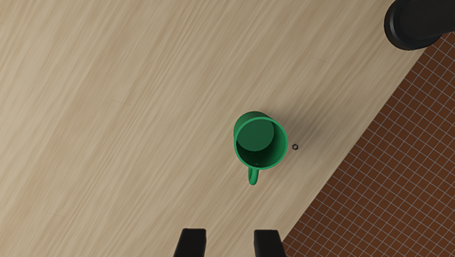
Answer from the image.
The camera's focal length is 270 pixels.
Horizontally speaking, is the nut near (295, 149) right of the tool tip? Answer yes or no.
yes
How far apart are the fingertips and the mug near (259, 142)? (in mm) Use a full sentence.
The gap from the gripper tips to the mug near (259, 142) is around 360 millimeters.
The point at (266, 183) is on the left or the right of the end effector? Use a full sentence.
To reach the point at (266, 183), the hand has to go right.
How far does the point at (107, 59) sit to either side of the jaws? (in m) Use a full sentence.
The arm's lateral step to align the jaws with the point at (107, 59) is 0.210 meters to the left.
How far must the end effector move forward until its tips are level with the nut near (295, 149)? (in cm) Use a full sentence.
For the fingertips to be even with the nut near (295, 149), the arm must advance 35.4 centimeters.
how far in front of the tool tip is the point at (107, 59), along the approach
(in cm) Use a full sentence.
The point at (107, 59) lies ahead of the gripper tips, along the gripper axis, by 36.1 centimeters.
